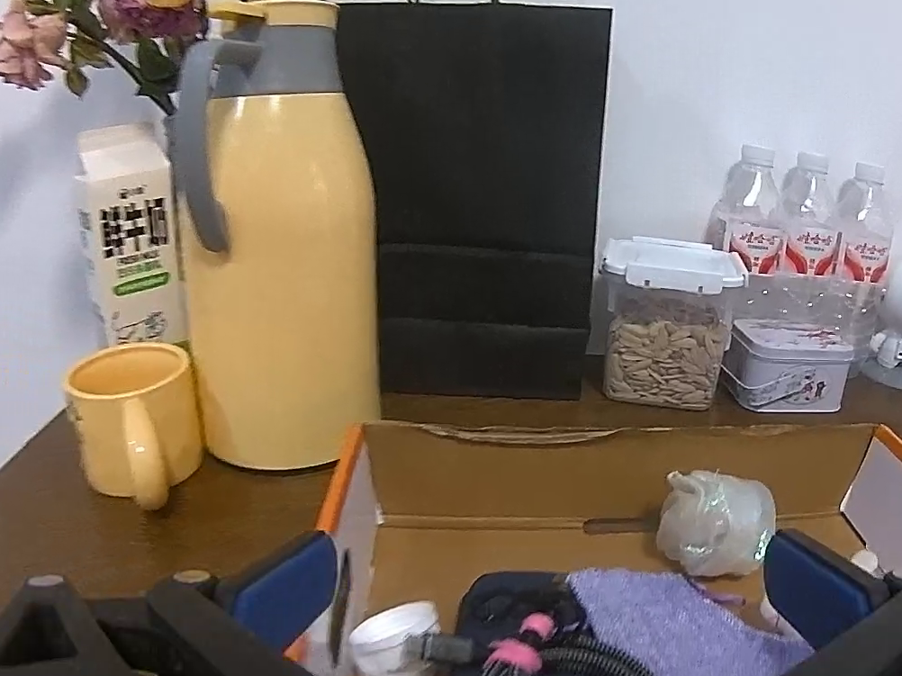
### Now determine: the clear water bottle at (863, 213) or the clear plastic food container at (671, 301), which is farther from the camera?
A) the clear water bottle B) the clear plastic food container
A)

